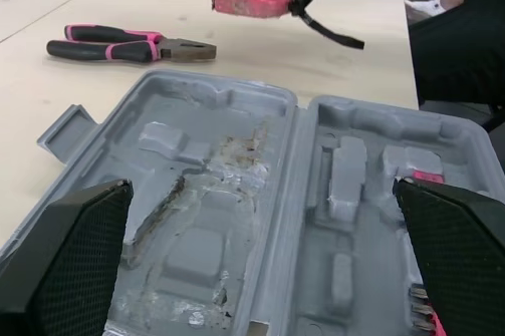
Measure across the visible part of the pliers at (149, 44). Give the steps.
Real size ~ 15.4 cm
Endpoints: (49, 41), (215, 47)
Apparent size = sqrt((215 - 49)**2 + (47 - 41)**2) = 166 px
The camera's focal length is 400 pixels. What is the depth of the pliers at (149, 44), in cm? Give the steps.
Distance = focal length * real size / apparent size = 400 * 15.4 / 166 = 37.1 cm
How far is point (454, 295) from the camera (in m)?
0.08
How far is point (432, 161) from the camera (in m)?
0.24
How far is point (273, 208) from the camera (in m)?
0.21
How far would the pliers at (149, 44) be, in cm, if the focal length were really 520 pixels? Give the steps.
Distance = focal length * real size / apparent size = 520 * 15.4 / 166 = 48.2 cm
